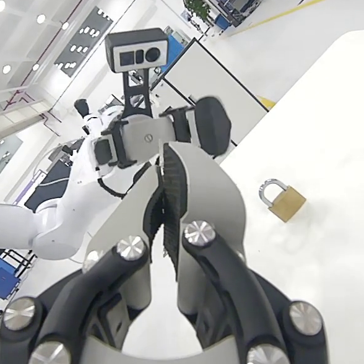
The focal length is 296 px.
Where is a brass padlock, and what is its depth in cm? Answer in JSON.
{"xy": [282, 199], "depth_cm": 40.4}
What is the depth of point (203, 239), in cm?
8.4
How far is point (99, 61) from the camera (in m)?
5.742
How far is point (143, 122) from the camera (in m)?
0.315
